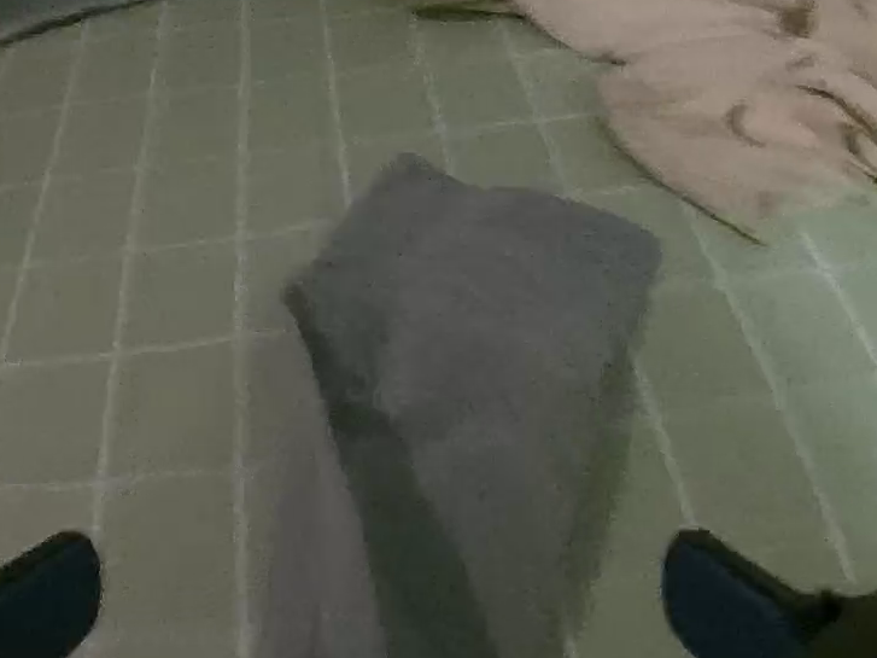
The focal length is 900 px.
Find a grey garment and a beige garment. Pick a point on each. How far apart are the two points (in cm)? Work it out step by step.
Grey garment: at (467, 326), depth ≈ 25.9 cm
Beige garment: at (789, 59), depth ≈ 29.9 cm
Difference across the image ≈ 15.8 cm
Depth difference = 29.9 - 25.9 = 4.0 cm
Distance = √(difference across the image² + depth difference²) = √(15.8² + 4.0²) = 16.3 cm
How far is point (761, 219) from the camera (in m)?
0.278
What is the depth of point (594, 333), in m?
0.254
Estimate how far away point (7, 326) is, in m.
0.269
